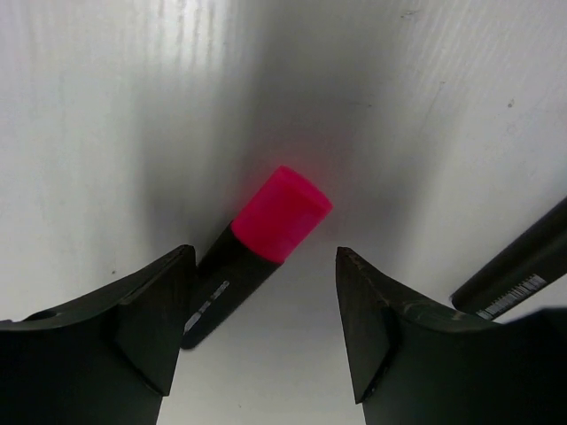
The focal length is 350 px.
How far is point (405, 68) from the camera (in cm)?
11.9
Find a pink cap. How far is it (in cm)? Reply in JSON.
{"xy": [288, 207], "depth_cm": 12.9}
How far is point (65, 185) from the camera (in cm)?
13.6
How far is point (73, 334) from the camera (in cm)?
6.3
